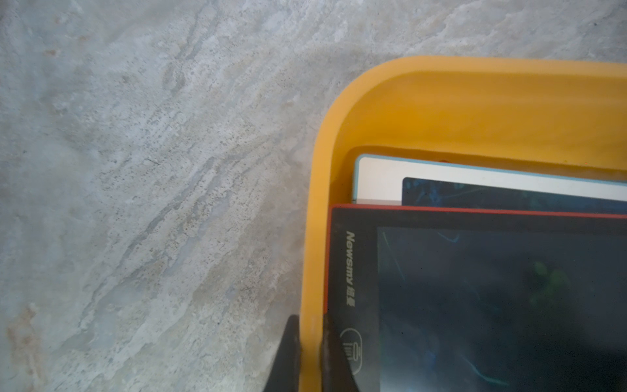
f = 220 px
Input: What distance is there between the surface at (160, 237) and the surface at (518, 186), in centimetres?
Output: approximately 23.3 cm
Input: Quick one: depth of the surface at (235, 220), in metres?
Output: approximately 0.153 m
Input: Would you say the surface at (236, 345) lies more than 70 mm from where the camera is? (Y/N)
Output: Y
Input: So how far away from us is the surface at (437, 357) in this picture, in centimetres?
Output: approximately 11.4 cm
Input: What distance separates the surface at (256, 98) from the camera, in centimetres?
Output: approximately 16.9 cm
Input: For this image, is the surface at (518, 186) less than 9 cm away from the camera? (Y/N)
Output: N
